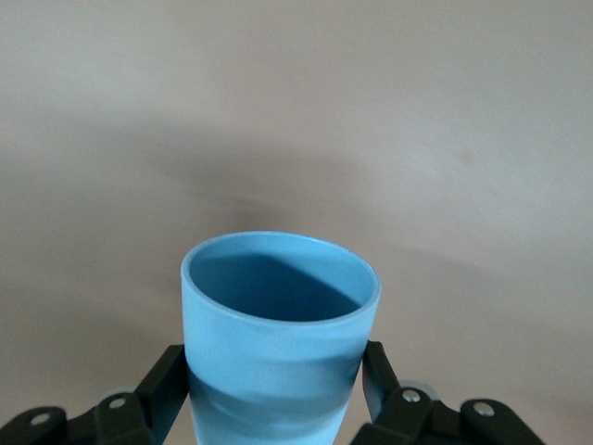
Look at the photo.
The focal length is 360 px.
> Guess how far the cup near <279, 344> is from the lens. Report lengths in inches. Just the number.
4.4
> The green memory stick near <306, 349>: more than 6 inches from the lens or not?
No green memory stick in view
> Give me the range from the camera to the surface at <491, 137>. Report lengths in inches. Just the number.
10.2
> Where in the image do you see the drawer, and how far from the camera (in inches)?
Not in frame
